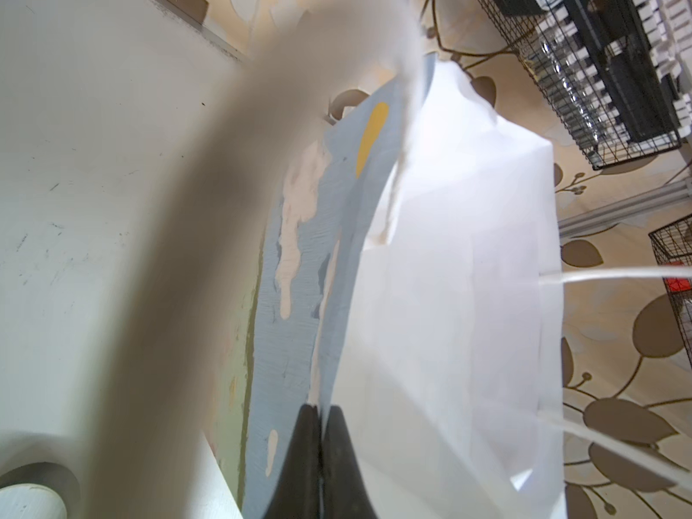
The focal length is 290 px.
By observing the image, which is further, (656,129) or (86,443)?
(656,129)

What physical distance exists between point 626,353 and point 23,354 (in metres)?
1.018

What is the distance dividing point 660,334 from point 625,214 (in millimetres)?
262

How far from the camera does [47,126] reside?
32.1cm

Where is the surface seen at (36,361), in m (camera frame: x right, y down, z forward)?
(-0.315, 0.097, 0.269)

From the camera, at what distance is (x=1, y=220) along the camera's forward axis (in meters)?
0.278

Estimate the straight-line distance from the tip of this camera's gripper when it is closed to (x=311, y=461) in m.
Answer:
0.025

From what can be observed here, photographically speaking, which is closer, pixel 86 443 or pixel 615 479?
pixel 86 443

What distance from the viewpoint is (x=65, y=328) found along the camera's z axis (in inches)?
11.33

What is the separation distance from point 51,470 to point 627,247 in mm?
1074

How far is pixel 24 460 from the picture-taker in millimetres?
249

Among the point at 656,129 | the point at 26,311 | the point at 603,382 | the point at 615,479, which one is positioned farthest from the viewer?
the point at 603,382

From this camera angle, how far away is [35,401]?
26.2cm

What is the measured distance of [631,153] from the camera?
1.414 feet

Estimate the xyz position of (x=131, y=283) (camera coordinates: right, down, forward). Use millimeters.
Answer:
(-264, 28, 333)

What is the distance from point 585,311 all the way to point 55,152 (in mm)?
1058

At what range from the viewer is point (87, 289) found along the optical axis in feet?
1.006

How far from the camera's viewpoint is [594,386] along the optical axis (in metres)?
0.698

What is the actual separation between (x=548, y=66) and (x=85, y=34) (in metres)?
0.606

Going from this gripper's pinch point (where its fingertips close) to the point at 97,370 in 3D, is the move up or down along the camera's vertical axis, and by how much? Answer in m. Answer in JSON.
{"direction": "down", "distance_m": 0.063}

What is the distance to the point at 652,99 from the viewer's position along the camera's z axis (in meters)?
0.369

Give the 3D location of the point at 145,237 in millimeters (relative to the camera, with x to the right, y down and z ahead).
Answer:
(-260, -26, 354)

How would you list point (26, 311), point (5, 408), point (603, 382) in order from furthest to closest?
point (603, 382) → point (26, 311) → point (5, 408)

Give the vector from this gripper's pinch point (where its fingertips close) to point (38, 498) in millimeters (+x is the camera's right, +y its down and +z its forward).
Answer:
(-249, 137, 128)

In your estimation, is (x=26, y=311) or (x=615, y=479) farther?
(x=615, y=479)

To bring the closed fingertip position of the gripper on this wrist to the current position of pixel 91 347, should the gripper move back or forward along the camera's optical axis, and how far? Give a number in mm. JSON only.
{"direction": "forward", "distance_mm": 203}

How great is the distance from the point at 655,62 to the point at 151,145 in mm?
603
